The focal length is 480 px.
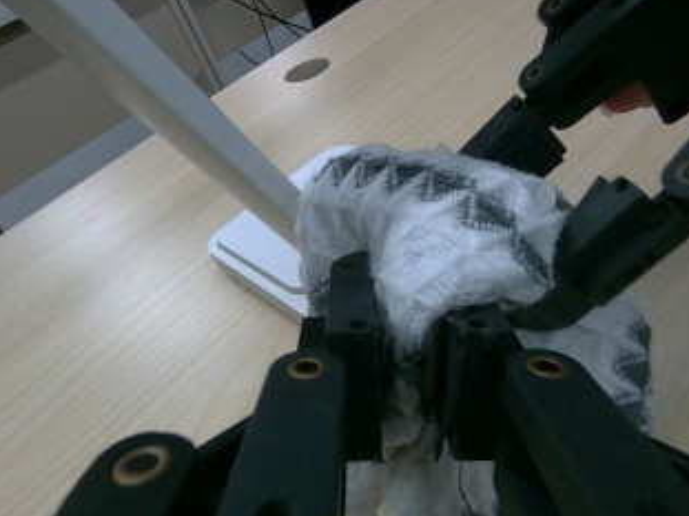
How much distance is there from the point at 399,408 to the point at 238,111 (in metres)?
0.435

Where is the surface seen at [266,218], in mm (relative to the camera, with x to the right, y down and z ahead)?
(-25, -13, 158)

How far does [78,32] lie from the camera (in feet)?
0.312

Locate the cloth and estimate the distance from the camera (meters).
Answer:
[444,213], 0.087 meters

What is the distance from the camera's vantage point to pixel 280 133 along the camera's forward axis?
0.406 metres

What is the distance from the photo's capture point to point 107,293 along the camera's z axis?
12.64 inches

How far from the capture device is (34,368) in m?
0.290

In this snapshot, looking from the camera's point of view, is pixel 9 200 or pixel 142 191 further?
pixel 9 200

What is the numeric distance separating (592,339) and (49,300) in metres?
0.351

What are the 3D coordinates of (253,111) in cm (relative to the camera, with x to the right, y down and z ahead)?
(-8.6, -13.9, 45.9)

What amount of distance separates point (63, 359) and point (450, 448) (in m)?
0.280

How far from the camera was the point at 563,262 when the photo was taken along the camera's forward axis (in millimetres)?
85

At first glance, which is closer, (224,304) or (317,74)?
(224,304)

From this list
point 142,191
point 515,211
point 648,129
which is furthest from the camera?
point 142,191

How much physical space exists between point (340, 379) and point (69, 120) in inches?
65.99

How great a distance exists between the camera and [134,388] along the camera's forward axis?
25.3 cm

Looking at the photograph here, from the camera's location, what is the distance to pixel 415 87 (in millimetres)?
389

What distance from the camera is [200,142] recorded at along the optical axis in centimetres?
11.9
